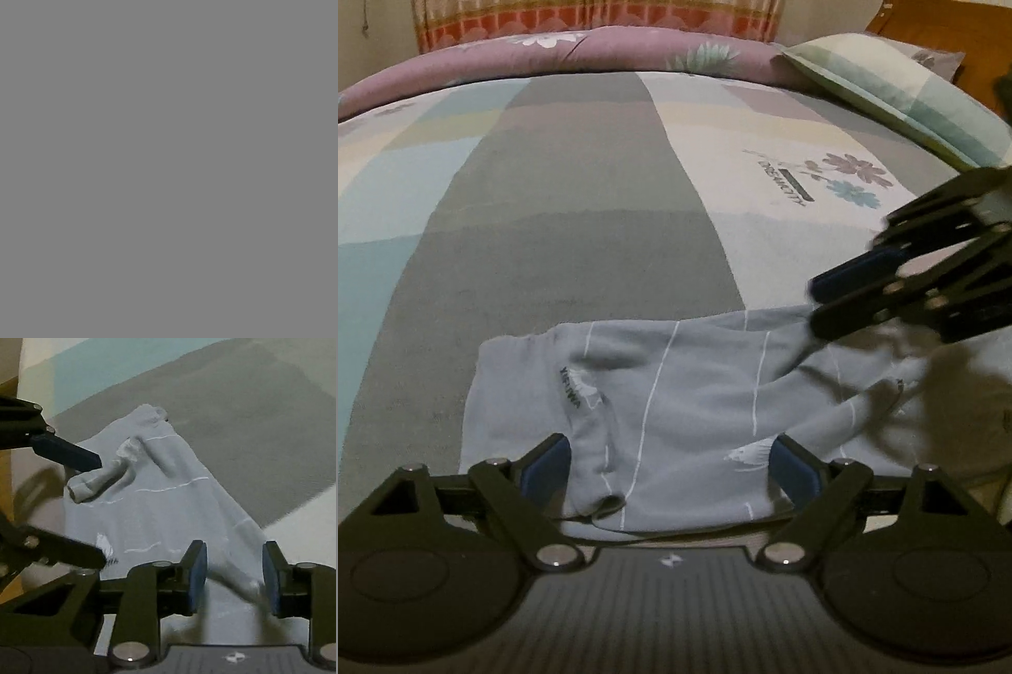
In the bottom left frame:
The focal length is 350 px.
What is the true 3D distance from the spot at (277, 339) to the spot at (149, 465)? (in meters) 0.22 m
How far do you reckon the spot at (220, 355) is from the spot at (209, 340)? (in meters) 0.04 m
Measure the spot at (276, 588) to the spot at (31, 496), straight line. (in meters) 0.26 m
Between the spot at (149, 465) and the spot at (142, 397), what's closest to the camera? the spot at (149, 465)
